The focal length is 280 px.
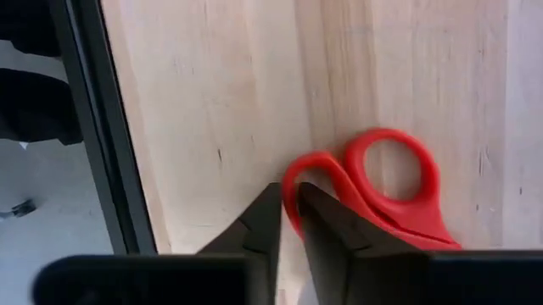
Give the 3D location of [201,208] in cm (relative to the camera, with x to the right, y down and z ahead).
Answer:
(-2.4, 2.0, 9.5)

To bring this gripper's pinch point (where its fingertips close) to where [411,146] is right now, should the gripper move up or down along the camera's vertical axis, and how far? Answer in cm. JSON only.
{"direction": "up", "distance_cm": 1.9}

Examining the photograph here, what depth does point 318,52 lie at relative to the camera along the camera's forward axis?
79mm

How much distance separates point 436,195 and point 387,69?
0.041 m

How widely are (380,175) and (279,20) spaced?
2.24 inches

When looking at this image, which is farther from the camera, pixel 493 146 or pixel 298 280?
pixel 298 280

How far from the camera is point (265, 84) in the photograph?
0.083m

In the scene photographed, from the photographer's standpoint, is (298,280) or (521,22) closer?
(521,22)

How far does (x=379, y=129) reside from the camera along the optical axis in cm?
8.2

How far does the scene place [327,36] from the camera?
78 mm

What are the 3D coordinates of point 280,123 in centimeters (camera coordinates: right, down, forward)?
(0.3, -0.8, 8.6)

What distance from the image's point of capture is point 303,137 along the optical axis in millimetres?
87

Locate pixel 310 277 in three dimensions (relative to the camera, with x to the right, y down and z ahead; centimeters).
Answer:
(1.5, 4.7, 10.2)

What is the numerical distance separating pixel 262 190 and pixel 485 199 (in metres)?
0.068

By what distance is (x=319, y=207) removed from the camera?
85 millimetres

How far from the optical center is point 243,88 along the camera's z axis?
0.278ft

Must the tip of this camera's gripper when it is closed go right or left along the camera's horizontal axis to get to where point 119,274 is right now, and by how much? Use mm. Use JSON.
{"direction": "left", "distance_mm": 30}

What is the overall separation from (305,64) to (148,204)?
0.070 m

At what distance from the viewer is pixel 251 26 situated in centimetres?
8.0

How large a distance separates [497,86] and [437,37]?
0.89 inches

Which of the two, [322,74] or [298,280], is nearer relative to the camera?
[322,74]

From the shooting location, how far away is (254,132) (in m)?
0.087

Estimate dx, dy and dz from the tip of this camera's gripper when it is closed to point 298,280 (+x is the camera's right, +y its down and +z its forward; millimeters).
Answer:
(0, 30, -7)

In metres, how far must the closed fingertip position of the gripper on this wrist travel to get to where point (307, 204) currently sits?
0.019
